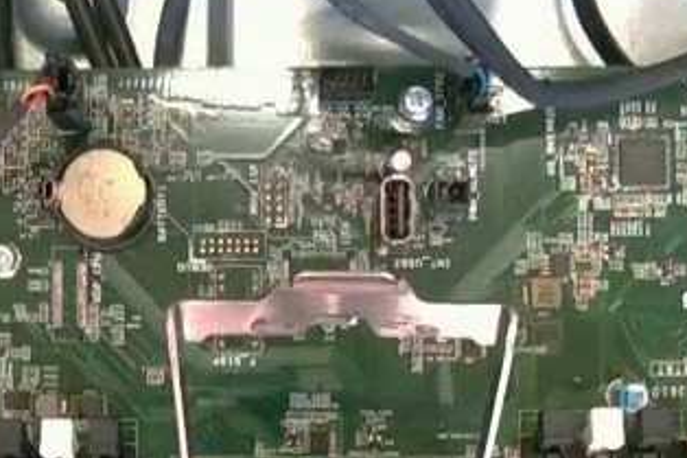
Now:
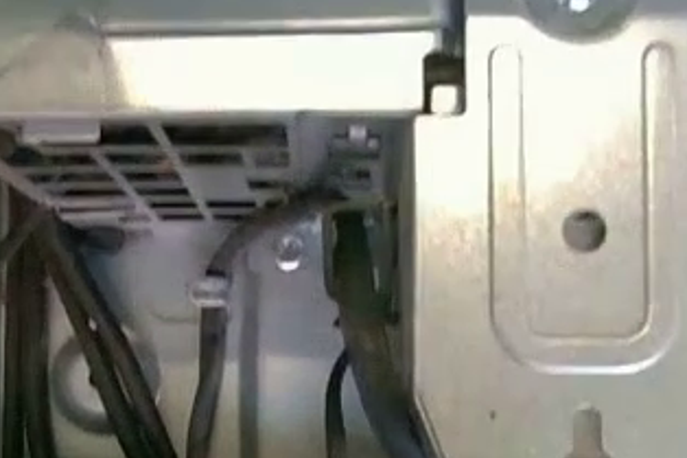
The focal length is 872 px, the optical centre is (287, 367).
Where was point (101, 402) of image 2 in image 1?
[66, 10]
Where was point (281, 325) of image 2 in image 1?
out of view
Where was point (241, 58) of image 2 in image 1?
out of view
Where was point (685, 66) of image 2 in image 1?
out of view
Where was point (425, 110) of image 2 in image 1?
out of view
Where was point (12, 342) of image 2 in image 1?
out of view
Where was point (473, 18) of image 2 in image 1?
out of view
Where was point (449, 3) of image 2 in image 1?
out of view
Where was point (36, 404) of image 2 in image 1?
out of view
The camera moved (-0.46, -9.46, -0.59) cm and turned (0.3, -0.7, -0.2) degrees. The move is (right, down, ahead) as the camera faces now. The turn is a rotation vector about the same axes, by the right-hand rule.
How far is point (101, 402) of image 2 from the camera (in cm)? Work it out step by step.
In image 1: (66, 10)
Lens distortion: small
Corrected for the turn = (66, 10) rotated by (-0.3, 0.7, 0.2) degrees = (79, 16)
Shift in y = 16 - 402 = -386 px
Pixels from centre = 16 - 367 = -351 px
Depth = (focal length · move down - pixels from centre · move ahead) / shift = (872 · (-9.46) - (-351) · (-0.59)) / (-386) = (-8249.12 - 207.09) / (-386) = -8456.21 / (-386) = 21.9 cm
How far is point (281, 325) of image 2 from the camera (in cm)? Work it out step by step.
In image 1: out of view, so can't triangulate
Depth by eye ≈ 22.0 cm
